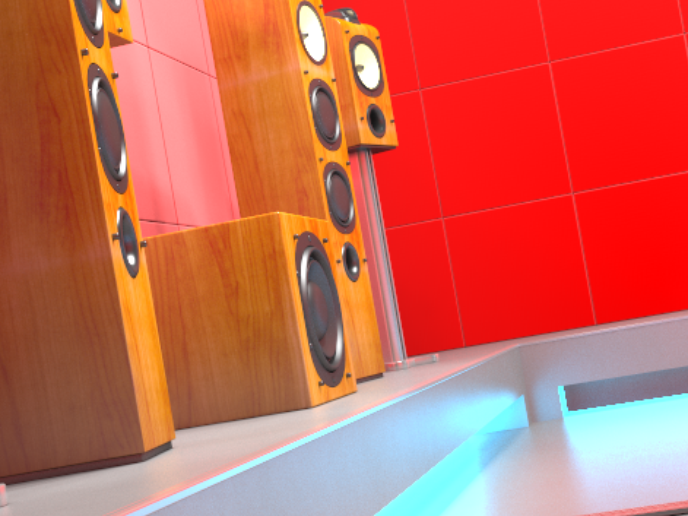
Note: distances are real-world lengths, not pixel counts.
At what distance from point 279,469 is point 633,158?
3.52 meters

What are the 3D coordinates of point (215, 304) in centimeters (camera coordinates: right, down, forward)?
(-23, 9, 237)

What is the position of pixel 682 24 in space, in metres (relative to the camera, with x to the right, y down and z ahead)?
(1.24, -0.86, 4.74)

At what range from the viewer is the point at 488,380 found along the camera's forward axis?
3.28 metres

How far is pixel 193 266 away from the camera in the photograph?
93.8 inches

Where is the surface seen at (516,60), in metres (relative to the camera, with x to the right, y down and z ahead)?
(0.65, -0.74, 4.88)

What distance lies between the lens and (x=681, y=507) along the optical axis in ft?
2.09

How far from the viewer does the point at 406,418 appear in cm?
223

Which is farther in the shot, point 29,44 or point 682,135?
point 682,135

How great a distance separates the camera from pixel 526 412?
3.96 m

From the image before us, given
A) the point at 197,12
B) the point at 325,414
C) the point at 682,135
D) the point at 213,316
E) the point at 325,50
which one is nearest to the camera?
the point at 325,414

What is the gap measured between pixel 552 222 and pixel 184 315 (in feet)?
8.82

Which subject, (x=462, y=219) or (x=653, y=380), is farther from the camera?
(x=462, y=219)

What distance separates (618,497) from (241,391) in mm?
705

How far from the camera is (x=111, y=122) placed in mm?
1814

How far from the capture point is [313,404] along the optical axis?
7.65 ft

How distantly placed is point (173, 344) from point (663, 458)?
3.51 feet

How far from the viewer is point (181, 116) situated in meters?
3.79

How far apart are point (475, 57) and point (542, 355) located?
1.38 m

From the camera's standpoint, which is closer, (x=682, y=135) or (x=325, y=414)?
(x=325, y=414)

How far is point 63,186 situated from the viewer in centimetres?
172

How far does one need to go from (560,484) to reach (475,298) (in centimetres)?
234

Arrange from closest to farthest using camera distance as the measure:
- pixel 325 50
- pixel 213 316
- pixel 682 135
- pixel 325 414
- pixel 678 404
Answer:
pixel 325 414 → pixel 213 316 → pixel 325 50 → pixel 678 404 → pixel 682 135
